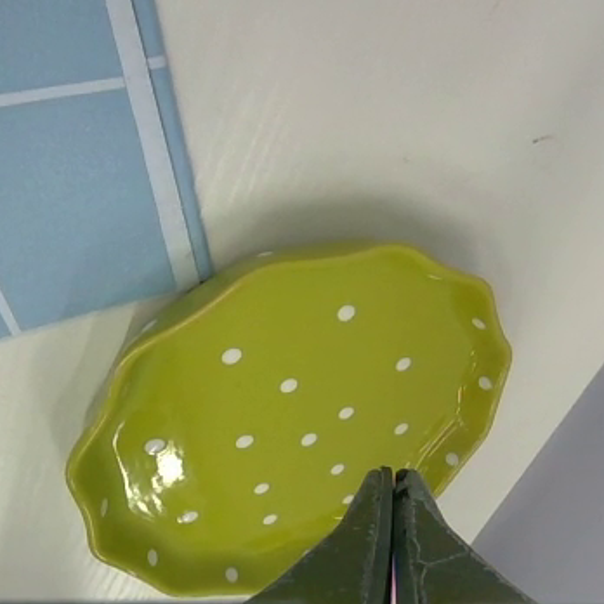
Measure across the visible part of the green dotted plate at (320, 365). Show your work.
Real span: about 17.8 cm
Opposite edges: (84, 517), (490, 293)
Span in pixels = sqrt((490 - 84)^2 + (517 - 293)^2) = 464 px
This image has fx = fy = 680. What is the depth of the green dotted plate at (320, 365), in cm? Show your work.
Distance from the camera = focal length * real span / span in pixels = 680 * 17.8 / 464 = 26.1 cm
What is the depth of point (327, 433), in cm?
30.8
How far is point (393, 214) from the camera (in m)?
0.26
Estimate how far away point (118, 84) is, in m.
0.18
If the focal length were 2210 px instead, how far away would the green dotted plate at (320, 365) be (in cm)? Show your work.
Distance from the camera = focal length * real span / span in pixels = 2210 * 17.8 / 464 = 84.8 cm
